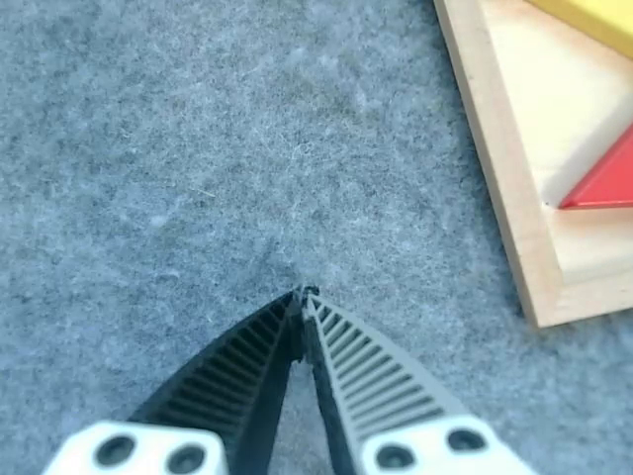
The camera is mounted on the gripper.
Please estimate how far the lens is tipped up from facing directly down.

7 degrees

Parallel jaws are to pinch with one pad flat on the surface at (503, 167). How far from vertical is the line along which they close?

4 degrees

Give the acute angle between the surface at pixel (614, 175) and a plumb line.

89 degrees

